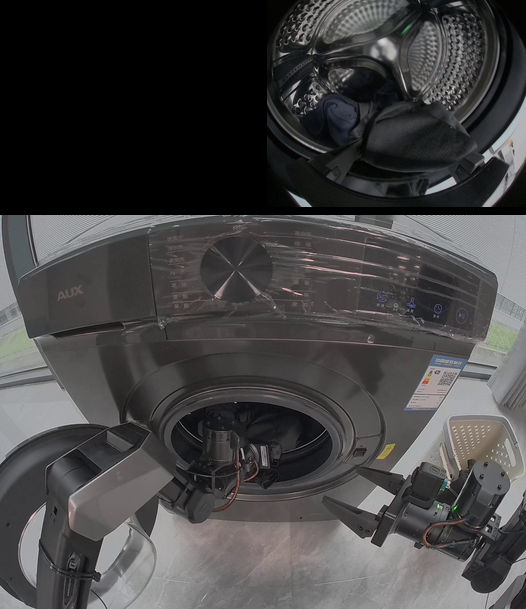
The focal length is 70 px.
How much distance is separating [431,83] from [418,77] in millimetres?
75

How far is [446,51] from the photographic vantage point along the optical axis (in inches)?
8.22

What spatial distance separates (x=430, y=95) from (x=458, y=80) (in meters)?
0.138

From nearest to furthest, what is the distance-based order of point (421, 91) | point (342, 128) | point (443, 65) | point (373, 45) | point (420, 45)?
point (342, 128) → point (373, 45) → point (420, 45) → point (443, 65) → point (421, 91)

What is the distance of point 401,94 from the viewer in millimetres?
287

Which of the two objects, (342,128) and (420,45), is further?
(420,45)

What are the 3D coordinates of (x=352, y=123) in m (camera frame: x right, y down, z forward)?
(-0.078, 0.037, 0.112)

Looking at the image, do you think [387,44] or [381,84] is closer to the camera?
[387,44]

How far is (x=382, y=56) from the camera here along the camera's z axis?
0.177m

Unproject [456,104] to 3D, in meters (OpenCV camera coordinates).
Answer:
(0.213, 0.004, 0.202)

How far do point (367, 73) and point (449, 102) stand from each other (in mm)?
311

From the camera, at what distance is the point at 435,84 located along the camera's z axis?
0.293 m

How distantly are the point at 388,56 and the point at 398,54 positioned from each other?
0.103 ft

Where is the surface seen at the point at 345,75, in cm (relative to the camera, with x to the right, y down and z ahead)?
(-17.5, -9.7, 19.9)

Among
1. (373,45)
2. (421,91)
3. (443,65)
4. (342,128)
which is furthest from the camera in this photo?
(421,91)

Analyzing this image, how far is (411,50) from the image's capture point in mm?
192

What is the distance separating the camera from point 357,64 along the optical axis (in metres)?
0.178

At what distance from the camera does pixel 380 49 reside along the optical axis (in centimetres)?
16.3

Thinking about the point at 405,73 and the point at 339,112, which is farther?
the point at 405,73

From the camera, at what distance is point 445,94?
0.244 metres

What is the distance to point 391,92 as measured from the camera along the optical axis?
0.264m

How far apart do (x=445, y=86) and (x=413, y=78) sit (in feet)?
0.447

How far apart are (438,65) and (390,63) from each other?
22.2 centimetres
